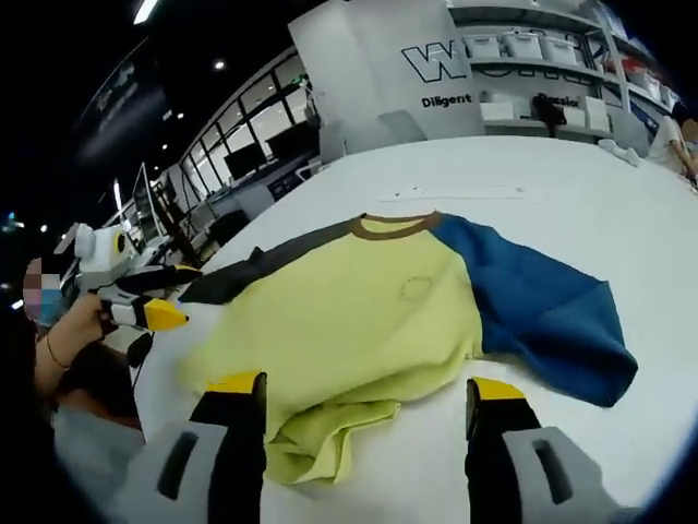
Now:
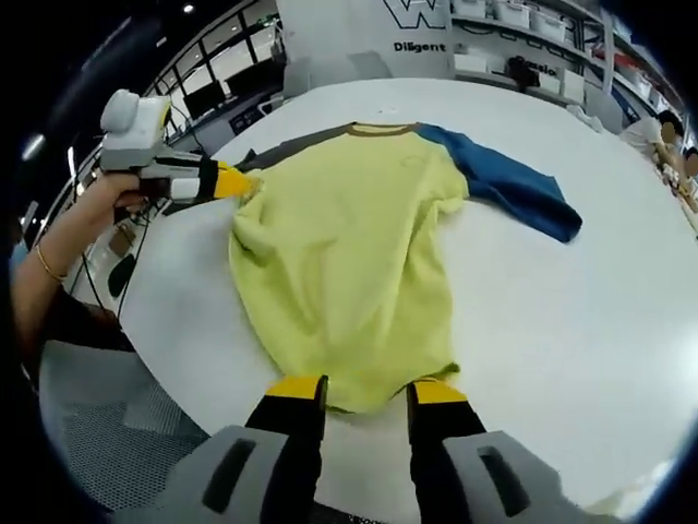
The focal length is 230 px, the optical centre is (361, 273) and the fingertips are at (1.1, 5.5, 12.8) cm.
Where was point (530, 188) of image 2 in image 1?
[572, 332]
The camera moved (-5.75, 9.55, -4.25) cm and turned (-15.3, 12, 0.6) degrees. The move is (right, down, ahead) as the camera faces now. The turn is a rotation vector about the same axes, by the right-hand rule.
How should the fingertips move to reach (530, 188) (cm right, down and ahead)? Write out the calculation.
Match in image 1: (572, 332)
Lens distortion: too large to triangulate
Depth ≈ 18.3 cm
Right of the camera ≈ 17.8 cm
Down from the camera ≈ -9.0 cm
Offset = (right, down, depth) - fingertips = (17.8, -9.0, 18.3) - (1.1, 5.5, 12.8) = (16.7, -14.5, 5.5) cm
Between the fingers? no
